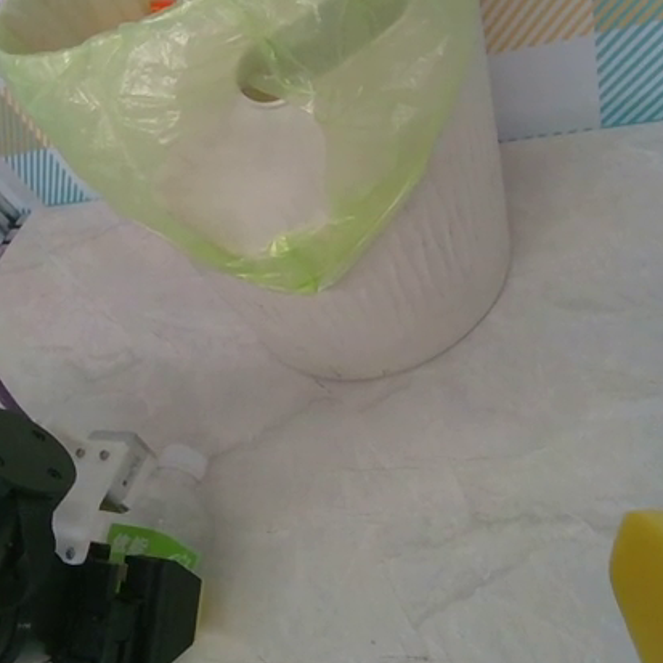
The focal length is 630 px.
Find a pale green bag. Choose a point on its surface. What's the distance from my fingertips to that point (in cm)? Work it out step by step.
Where the fingertips would meet: at (294, 548), depth ≈ 9.3 cm
Pale green bag: at (350, 26), depth ≈ 25.5 cm
Forward = object depth - fingertip depth = 25.5 - 9.3 = 16.2 cm
Right of the fingertips ≈ 2.5 cm
Down from the fingertips ≈ -15.0 cm
Straight-line distance = √(forward² + right² + down²) = √(16.2² + 2.5² + (-15.0)²) = 22.2 cm
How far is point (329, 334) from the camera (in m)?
0.415
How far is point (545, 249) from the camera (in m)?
0.471
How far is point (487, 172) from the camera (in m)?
0.390
